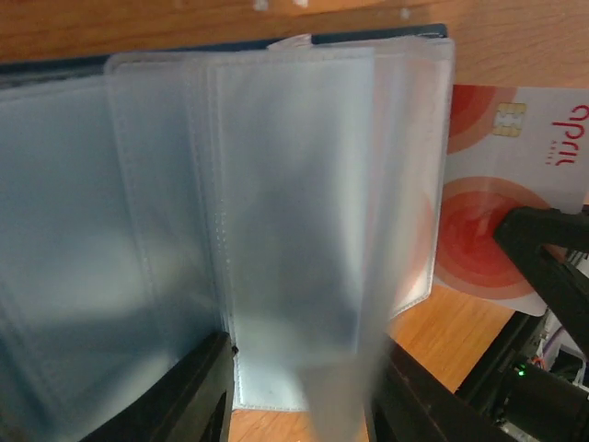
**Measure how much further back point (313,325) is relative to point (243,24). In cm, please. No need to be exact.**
2

